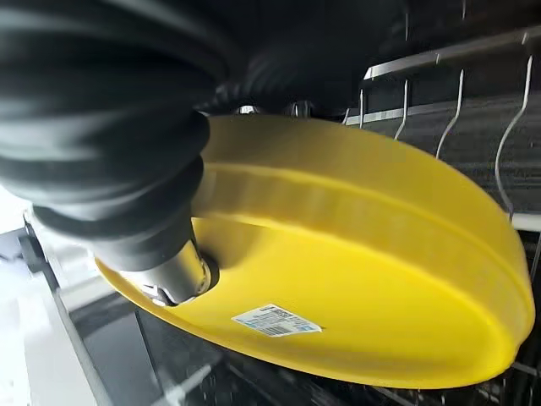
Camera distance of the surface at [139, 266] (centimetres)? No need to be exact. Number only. 8
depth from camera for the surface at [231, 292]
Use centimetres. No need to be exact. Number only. 17
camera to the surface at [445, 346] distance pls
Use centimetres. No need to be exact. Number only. 14
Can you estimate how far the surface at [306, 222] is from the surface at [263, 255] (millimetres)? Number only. 57
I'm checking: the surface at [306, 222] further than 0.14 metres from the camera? Nope
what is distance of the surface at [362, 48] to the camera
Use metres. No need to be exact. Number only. 0.08
